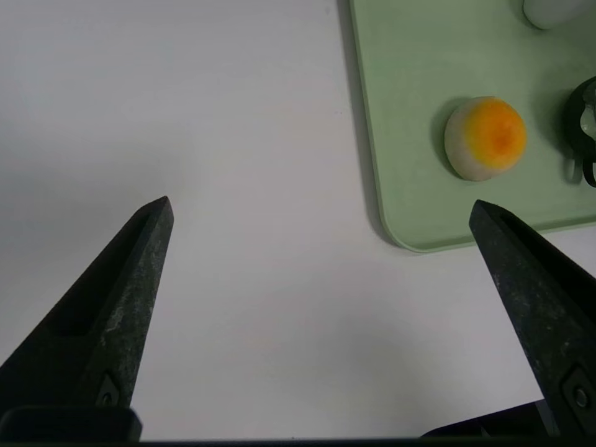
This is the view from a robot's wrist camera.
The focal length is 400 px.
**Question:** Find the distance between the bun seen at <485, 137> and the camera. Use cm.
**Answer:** approximately 30 centimeters

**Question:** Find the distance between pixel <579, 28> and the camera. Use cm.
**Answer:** approximately 37 centimeters

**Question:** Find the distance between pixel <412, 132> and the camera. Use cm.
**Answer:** approximately 32 centimeters

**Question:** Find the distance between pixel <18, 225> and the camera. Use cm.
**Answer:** approximately 26 centimeters

